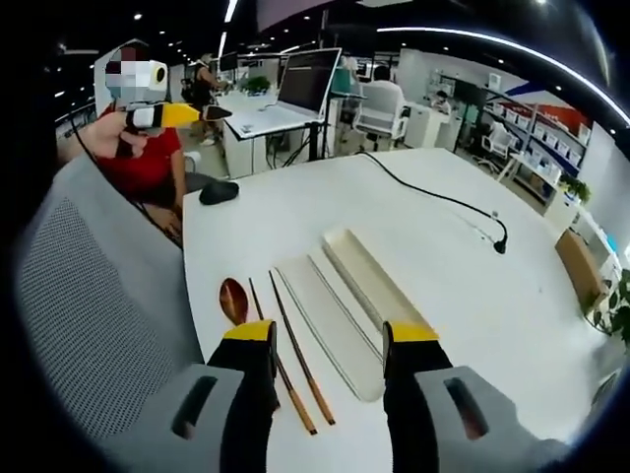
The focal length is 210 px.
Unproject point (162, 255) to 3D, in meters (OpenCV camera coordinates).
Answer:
(-0.262, 0.041, 0.260)

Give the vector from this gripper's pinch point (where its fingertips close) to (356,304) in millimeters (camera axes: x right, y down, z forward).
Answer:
(33, 47, 148)

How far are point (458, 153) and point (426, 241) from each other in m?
4.587

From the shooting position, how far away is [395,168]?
0.644 meters

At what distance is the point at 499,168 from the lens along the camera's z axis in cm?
330.5

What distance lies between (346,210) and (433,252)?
19.9 cm

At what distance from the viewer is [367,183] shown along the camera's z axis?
54.0cm

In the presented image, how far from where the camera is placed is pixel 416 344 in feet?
0.242

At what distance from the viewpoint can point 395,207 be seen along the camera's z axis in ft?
1.528

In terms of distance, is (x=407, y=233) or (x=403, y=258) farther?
(x=407, y=233)

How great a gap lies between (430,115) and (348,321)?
3.834 meters

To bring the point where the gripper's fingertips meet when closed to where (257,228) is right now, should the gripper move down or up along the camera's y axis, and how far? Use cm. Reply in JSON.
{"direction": "up", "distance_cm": 6.0}

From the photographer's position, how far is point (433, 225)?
16.78 inches

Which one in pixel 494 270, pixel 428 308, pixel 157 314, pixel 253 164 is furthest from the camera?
pixel 253 164

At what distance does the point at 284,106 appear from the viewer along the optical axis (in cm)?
72.0

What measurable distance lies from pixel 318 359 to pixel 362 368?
0.055 meters

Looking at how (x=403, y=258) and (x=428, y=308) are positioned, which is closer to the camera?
(x=428, y=308)

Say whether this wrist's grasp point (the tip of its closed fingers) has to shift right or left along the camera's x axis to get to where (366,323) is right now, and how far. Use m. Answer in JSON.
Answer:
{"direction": "right", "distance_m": 0.044}

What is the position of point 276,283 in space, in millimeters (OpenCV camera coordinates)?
(-72, 78, 294)

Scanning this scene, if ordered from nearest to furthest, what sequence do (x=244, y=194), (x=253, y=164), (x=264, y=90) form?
(x=244, y=194) → (x=253, y=164) → (x=264, y=90)

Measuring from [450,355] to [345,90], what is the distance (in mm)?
2058

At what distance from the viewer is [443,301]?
0.281 m

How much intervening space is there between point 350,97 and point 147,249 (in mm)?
1947

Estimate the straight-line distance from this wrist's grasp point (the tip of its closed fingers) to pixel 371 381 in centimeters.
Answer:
14.6

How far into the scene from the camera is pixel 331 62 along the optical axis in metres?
0.480

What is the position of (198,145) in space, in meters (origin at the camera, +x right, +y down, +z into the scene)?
(-2.262, -1.519, 2.990)
